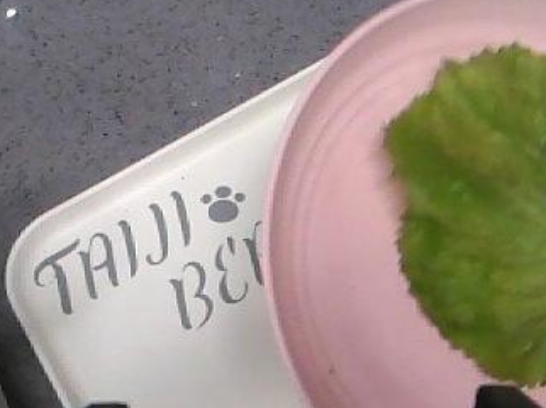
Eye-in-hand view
Query: What is the true 3D distance from the spot at pixel (434, 122) to the spot at pixel (282, 380)? No need to be exact. Don't use digits.
Result: Fourteen centimetres.
Query: Judging from the image, how far is the spot at pixel (489, 144) from the spot at pixel (519, 368)? No need to be exact. Don't use digits.
Result: Eight centimetres.
Query: Give me the range from the camera to the spot at pixel (519, 368). No need to be exact. Don't use digits.
Result: Twenty-eight centimetres.
